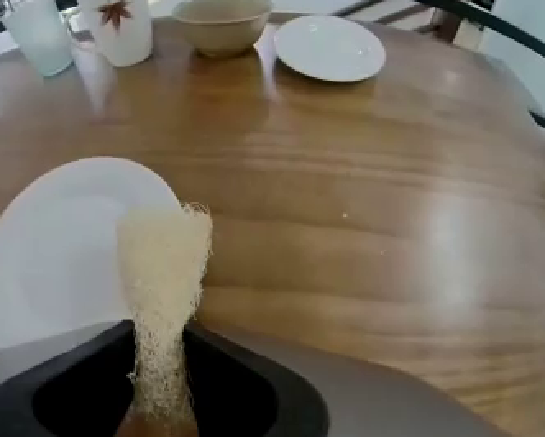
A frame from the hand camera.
In this picture, how far from the camera is the plate at [56, 243]?
The depth is 120 millimeters.
Which has more distance from the camera: the pale yellow sponge at [164, 280] or pixel [327, 20]?
My answer is pixel [327, 20].
Would you say pixel [235, 355] is behind pixel [301, 224], depth-wise, from the camera's view?
No.
Seen from the camera, which is farther off, pixel [138, 41] or pixel [317, 304]?
Pixel [138, 41], I'd say.
